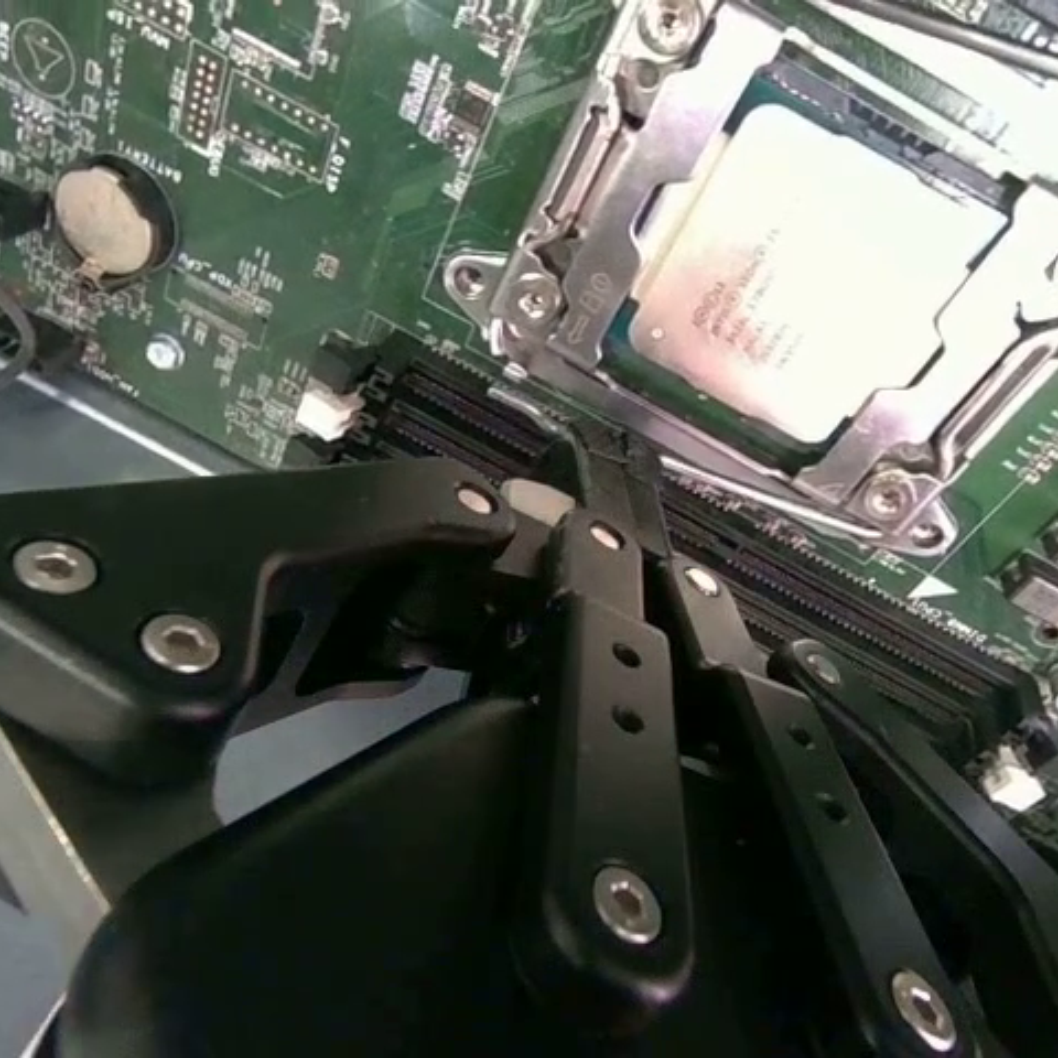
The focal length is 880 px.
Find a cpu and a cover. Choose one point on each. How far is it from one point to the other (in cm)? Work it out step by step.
Cpu: pixel (807, 274), depth: about 13.2 cm
Cover: pixel (1039, 265), depth: about 12.4 cm
Difference across the image: about 3.1 cm
Depth difference = 13.2 - 12.4 = 0.8 cm
Total distance = sqrt(difference across the image^2 + depth difference^2) = sqrt(3.1^2 + 0.8^2) = 3.2 cm
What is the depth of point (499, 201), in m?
0.15
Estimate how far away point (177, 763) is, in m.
0.07
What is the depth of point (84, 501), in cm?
7.8
